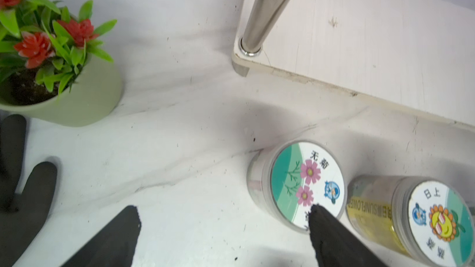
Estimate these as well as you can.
Aligning the claw with the potted plant in the gripper's frame takes 156 mm to the left and 38 mm up.
Moving straight along its axis, the tool tip reaches the level of the sunflower lid @ [440, 220] after 67 mm.
Measured left/right from the fingertips, the sunflower-lidded jar @ [411, 214] sits 186 mm to the right.
